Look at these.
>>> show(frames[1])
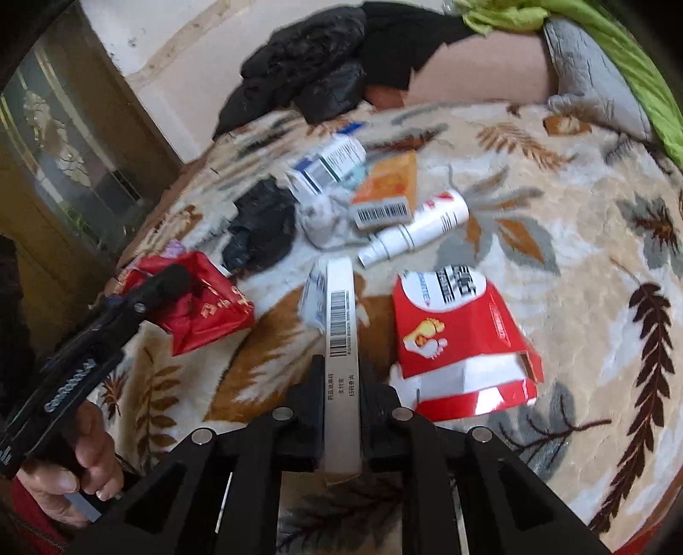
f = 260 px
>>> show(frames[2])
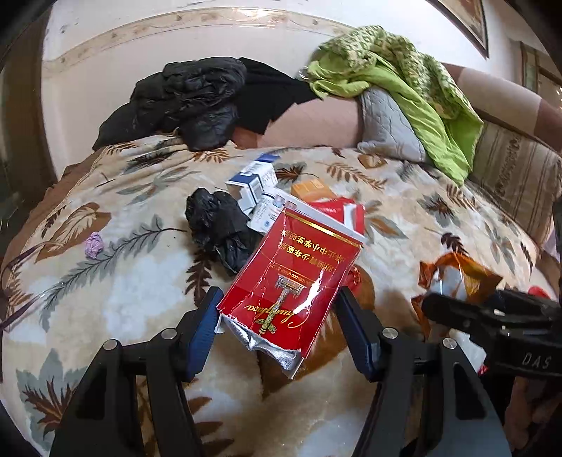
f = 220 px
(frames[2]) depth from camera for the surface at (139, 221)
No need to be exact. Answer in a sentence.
The surface at (139, 221) has a depth from the camera of 0.25 m.
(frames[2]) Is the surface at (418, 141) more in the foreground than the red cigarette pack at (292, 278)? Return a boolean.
False
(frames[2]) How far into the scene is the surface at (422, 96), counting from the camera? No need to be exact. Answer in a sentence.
The surface at (422, 96) appears at a camera distance of 0.60 m.
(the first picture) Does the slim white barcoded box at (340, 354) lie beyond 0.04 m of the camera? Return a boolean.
True
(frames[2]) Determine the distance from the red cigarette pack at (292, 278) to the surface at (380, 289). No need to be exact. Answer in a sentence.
From the red cigarette pack at (292, 278) to the surface at (380, 289) it is 0.15 m.
